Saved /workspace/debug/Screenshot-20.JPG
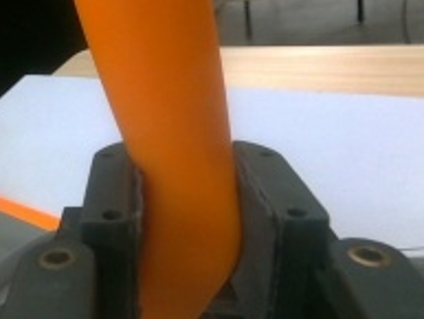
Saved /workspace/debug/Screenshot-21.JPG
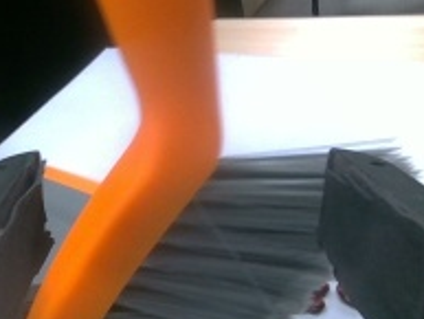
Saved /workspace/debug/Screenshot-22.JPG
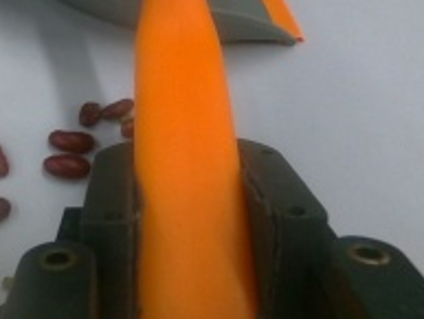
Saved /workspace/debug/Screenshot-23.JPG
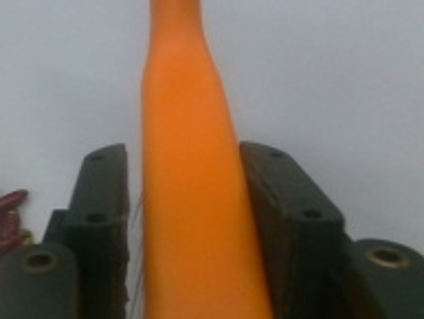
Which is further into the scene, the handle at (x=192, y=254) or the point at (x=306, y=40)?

point at (x=306, y=40)

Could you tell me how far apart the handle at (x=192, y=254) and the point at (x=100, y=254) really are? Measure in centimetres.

1.6

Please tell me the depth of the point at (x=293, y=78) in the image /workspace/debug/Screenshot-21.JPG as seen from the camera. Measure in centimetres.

40.1

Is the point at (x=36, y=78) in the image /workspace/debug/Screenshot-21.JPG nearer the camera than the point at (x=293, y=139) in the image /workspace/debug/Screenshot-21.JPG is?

nope

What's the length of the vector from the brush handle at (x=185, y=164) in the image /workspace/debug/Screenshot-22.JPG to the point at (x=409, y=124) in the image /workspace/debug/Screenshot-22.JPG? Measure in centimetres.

16.4

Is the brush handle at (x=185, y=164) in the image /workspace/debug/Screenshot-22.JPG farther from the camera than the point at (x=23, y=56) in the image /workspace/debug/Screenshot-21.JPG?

nope

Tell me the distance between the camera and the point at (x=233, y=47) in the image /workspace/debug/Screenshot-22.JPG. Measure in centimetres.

21.6

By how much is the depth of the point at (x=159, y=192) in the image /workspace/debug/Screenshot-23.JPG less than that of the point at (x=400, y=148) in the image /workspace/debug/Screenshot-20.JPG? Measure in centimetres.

24.2

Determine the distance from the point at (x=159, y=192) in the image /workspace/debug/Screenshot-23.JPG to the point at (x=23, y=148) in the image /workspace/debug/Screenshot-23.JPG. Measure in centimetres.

13.1

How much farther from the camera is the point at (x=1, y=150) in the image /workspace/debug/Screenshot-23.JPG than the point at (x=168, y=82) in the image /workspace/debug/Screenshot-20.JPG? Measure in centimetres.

10.9

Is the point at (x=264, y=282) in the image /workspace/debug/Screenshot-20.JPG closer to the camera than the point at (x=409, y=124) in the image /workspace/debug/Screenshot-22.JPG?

yep

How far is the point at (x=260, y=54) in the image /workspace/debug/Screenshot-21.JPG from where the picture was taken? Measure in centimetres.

48.2

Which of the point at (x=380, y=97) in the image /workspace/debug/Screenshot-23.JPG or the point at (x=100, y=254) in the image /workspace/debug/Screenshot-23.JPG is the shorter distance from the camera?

point at (x=100, y=254) in the image /workspace/debug/Screenshot-23.JPG

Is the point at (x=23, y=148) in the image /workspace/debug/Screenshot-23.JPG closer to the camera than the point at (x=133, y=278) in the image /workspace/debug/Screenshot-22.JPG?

nope

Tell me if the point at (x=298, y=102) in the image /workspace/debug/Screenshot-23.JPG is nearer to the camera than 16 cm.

nope

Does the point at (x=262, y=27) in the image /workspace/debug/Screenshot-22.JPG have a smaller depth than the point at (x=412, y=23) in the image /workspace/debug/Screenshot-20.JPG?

yep

